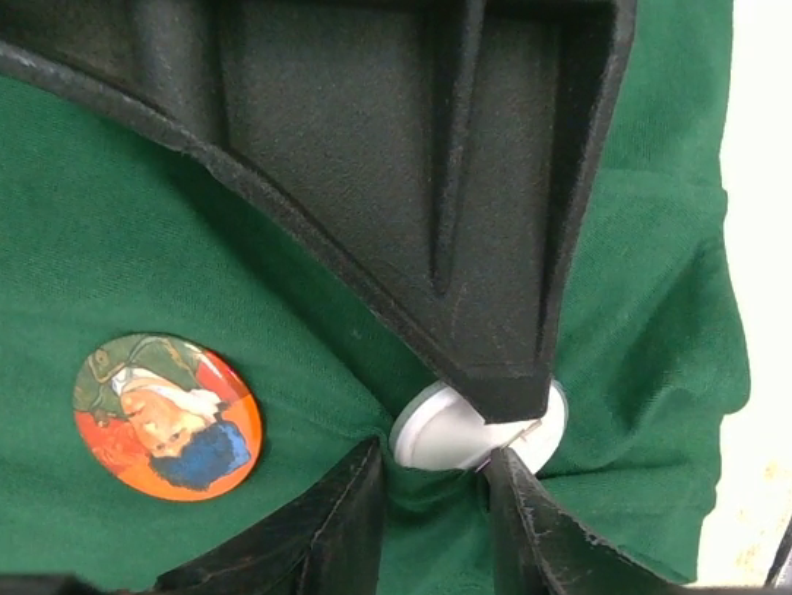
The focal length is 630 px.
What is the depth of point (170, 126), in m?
0.084
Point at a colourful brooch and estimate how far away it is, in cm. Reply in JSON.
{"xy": [167, 417], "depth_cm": 15.4}
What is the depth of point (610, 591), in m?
0.069
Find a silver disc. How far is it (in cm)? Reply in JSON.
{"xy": [439, 433], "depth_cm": 15.2}
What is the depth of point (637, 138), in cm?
17.7
